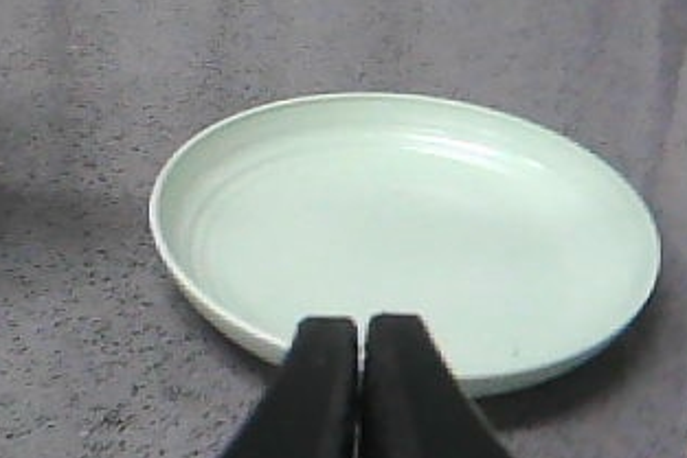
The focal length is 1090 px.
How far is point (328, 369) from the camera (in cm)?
10.2
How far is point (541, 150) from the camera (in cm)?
47.5
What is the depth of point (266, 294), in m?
0.399
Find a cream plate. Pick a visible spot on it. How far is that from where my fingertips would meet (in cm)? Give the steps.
Where the fingertips would meet: pixel (364, 396), depth ≈ 12.0 cm
Cream plate: pixel (356, 202), depth ≈ 45.7 cm
Ahead = object depth - fingertip depth = 45.7 - 12.0 = 33.7 cm
Right of the fingertips ≈ -0.3 cm
Down from the fingertips ≈ 0.2 cm
Total distance = √(ahead² + right² + down²) = √(33.7² + (-0.3)² + 0.2²) = 33.7 cm
